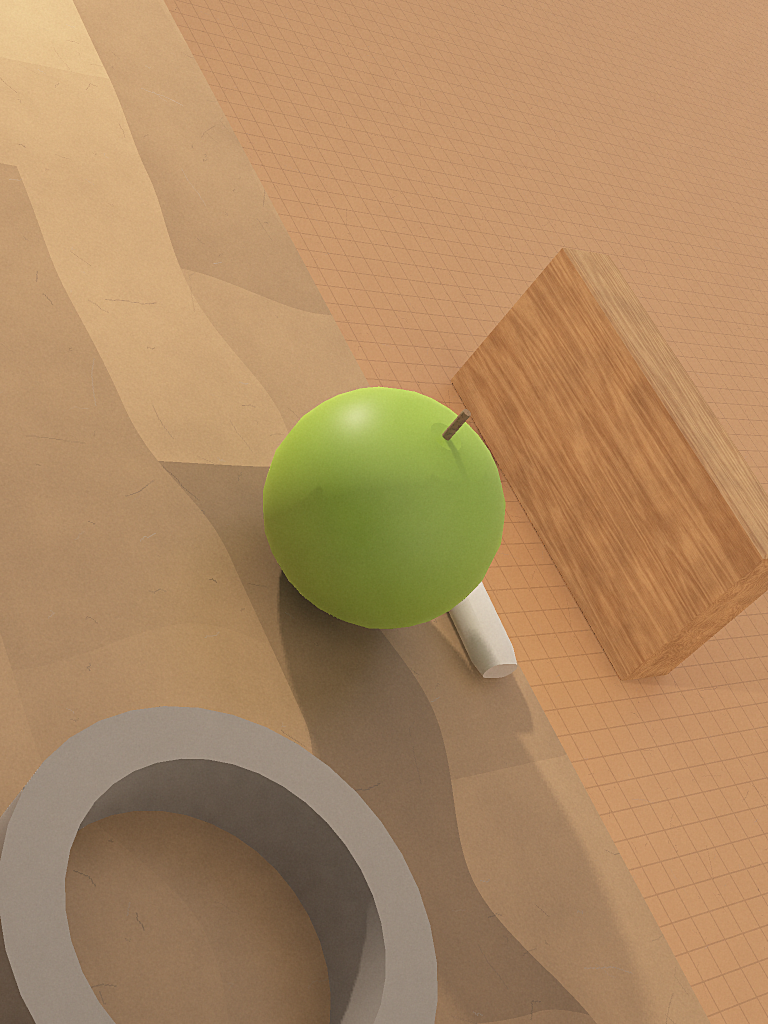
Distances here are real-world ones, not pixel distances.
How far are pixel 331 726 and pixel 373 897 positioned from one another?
0.069m

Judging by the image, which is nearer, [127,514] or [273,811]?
[273,811]

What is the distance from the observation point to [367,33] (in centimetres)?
279.4

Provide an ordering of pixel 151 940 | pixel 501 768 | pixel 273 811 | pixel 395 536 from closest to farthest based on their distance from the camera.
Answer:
1. pixel 151 940
2. pixel 273 811
3. pixel 395 536
4. pixel 501 768

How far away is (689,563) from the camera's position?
1870 millimetres

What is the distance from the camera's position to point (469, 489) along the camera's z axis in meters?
0.395

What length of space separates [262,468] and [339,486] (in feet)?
0.226

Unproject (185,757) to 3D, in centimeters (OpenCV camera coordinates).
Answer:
(-4.5, 5.5, 33.4)

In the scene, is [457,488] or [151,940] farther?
[457,488]

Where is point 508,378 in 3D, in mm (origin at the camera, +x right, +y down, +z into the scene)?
(176, -188, 2098)

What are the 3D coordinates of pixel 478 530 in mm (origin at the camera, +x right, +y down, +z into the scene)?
(25, 5, 397)

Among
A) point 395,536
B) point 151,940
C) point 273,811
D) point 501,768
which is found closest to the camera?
point 151,940

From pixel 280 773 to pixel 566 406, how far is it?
1.707 meters

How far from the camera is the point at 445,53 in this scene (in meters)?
2.936

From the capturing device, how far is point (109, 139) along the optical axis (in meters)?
0.517

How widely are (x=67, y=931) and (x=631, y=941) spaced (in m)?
0.180

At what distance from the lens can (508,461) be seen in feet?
6.888

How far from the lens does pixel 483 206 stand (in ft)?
8.553

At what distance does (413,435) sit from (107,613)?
9.2 cm

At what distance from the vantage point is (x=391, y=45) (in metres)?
2.819

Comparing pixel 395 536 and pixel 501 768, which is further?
pixel 501 768

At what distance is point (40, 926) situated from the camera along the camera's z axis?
28.9cm

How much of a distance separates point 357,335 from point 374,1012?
184.5cm
